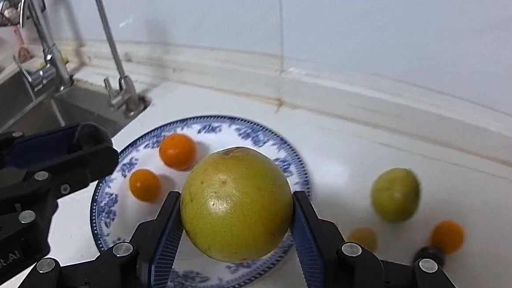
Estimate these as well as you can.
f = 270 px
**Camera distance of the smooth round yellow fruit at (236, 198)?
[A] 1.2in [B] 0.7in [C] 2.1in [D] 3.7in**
[D] 3.7in

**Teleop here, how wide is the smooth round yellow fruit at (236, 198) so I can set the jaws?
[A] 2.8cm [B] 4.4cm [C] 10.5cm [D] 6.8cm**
[B] 4.4cm

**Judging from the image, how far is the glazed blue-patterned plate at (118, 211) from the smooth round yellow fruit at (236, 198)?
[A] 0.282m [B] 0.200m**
[B] 0.200m

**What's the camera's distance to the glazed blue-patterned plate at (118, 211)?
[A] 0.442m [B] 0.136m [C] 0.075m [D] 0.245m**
[D] 0.245m

